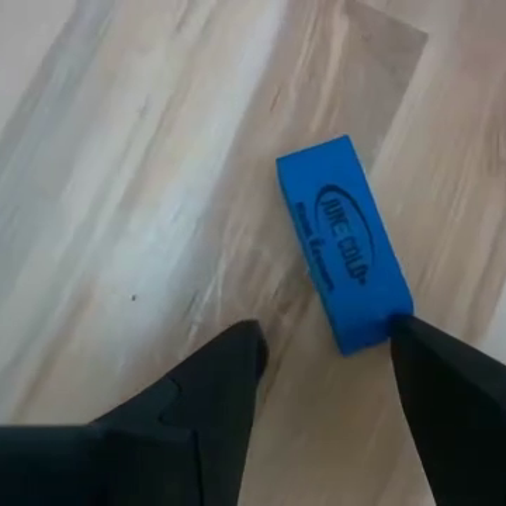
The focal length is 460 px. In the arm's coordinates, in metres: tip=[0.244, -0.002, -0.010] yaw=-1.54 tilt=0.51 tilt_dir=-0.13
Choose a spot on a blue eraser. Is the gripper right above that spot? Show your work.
Blue eraser: at (352, 260)
Spot straight below the gripper: (321, 337)
Offset right in the image ≈ 0.006 m
Offset up in the image ≈ 0.017 m
Image right, in the arm's axes = (cos(yaw), sin(yaw)) = (cos(-1.54), sin(-1.54)) = (0.031, -1.000)
Image up, in the arm's axes = (-sin(yaw), cos(yaw)) = (1.000, 0.031)
Move = offset right × image right + offset up × image up = 0.006 × (0.031, -1.000) + 0.017 × (1.000, 0.031) = (0.017, -0.005) m
New position = tip + move = (0.244, -0.002) + (0.017, -0.005) = (0.261, -0.007) m
Distance to move = √(0.017² + (-0.005)²) = 0.018 m
Lined up (within 0.02 m)? 0.018 < 0.02, so yes
